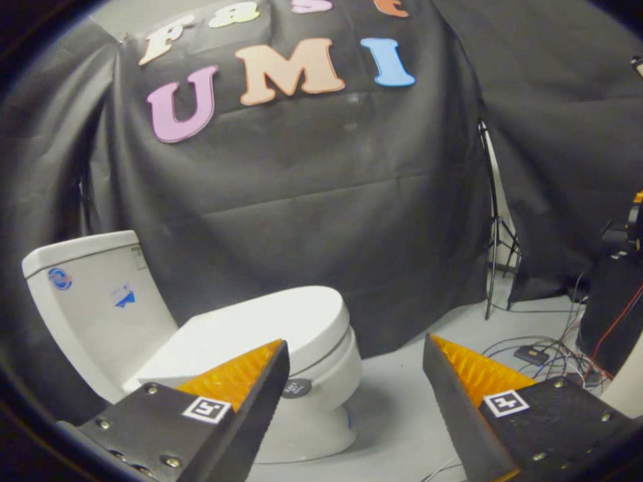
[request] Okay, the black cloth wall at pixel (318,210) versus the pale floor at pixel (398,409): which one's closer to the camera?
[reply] Going with the pale floor.
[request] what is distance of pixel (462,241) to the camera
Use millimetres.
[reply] Close to 874 millimetres.
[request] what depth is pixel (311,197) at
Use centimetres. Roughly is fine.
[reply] That's 80 centimetres.
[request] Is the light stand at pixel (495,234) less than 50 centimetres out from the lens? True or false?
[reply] false
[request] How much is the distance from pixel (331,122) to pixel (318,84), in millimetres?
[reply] Estimated: 172 millimetres.
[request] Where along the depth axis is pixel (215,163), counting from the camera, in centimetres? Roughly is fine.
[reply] I'd estimate 79 centimetres.
